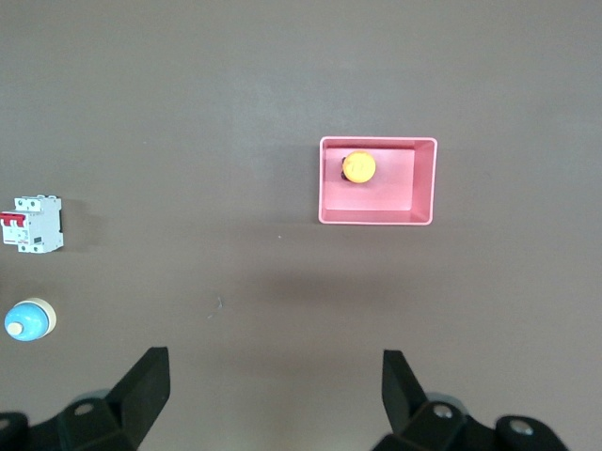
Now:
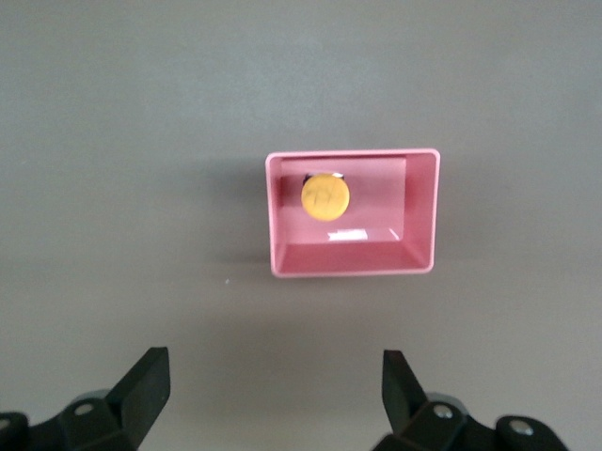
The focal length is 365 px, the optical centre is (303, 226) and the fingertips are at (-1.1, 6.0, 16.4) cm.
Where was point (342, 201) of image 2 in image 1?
[370, 170]
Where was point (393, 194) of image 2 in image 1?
[404, 175]
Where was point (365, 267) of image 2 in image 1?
[383, 220]
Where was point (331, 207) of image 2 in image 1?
[363, 173]
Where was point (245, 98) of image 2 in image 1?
[303, 103]
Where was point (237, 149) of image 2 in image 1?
[295, 139]
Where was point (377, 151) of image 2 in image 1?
[395, 138]
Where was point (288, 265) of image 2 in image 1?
[329, 215]
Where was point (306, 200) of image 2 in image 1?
[346, 168]
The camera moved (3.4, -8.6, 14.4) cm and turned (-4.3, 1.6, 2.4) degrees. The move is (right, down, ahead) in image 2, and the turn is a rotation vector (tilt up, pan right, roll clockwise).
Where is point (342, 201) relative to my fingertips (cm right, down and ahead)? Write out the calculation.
Same point in image 1: (370, 170)
Lens distortion: small
Corrected for the turn = (370, 170) rotated by (4.3, -1.6, -2.4) degrees = (357, 139)
Disparity in y = 139 - 201 = -62 px
Pixels from centre = 139 - 226 = -87 px
Depth = (focal length * move down - pixels from centre * move ahead) / disparity = (365 * (-8.6) - (-87) * 14.4) / (-62) = (-3139 - (-1252.8)) / (-62) = -1886.2 / (-62) = 30.4 cm
Right of the camera = (x - centre x) * depth / focal length = (342 - 303) * 30.4 / 365 = 3.2 cm
Down from the camera = (y - centre y) * depth / focal length = (201 - 226) * 30.4 / 365 = -2.1 cm
From the fingertips = (right, down, depth) - fingertips = (3.2, -2.1, 30.4) - (-1.1, 6.0, 16.4) = (4.3, -8.1, 14.0) cm
Between the fingers? no
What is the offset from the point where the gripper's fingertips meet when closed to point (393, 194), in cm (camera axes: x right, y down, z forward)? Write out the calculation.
Same point in image 1: (404, 175)
Lens distortion: small
Corrected for the turn = (404, 175) rotated by (4.3, -1.6, -2.4) degrees = (392, 143)
Disparity in y = 143 - 194 = -51 px
Pixels from centre = 143 - 226 = -83 px
Depth = (focal length * move down - pixels from centre * move ahead) / disparity = (365 * (-8.6) - (-83) * 14.4) / (-51) = (-3139 - (-1195.2)) / (-51) = -1943.8 / (-51) = 38.1 cm
Right of the camera = (x - centre x) * depth / focal length = (393 - 303) * 38.1 / 365 = 9.4 cm
Down from the camera = (y - centre y) * depth / focal length = (194 - 226) * 38.1 / 365 = -3.3 cm
From the fingertips = (right, down, depth) - fingertips = (9.4, -3.3, 38.1) - (-1.1, 6.0, 16.4) = (10.5, -9.3, 21.7) cm
Between the fingers? no
